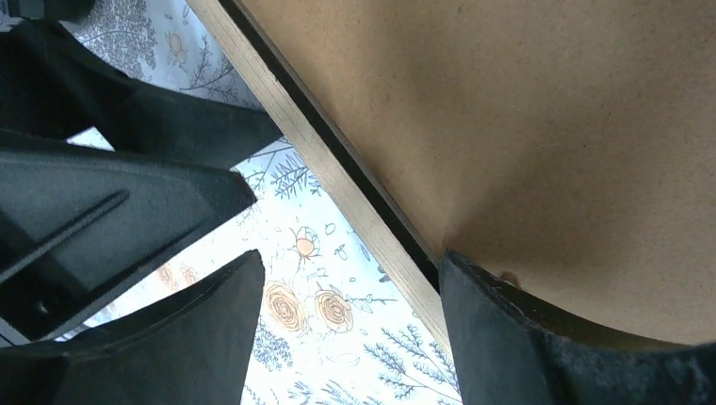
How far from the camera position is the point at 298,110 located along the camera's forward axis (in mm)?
160

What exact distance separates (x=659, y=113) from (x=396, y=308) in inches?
5.01

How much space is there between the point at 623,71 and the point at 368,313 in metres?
0.145

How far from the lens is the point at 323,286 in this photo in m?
0.215

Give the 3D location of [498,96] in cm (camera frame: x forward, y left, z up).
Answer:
(12.1, -4.1, 3.1)

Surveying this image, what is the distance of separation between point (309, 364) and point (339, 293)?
0.068 meters

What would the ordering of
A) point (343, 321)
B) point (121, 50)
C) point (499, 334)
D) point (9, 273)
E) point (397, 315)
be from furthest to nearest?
point (121, 50), point (343, 321), point (397, 315), point (9, 273), point (499, 334)

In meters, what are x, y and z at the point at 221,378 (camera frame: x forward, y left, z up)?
(0.101, 0.034, -0.044)

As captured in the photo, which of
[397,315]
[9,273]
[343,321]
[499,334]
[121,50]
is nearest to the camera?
[499,334]

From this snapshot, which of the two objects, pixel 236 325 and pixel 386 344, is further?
pixel 386 344

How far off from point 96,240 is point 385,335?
0.435 feet

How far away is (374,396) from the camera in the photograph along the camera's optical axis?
0.718ft

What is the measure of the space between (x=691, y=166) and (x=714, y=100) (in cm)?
1.6

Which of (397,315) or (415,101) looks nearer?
(415,101)

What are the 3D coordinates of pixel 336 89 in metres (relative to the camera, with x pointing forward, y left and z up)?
(0.155, 0.008, 0.043)

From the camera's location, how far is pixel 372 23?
0.138 metres

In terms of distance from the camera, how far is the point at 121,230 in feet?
0.400

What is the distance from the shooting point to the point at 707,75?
93mm

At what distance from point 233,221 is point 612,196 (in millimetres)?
200

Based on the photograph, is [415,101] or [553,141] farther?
[415,101]

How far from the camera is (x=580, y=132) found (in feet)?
0.363

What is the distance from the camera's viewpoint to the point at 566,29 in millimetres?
106

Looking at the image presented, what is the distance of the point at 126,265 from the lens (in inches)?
4.98
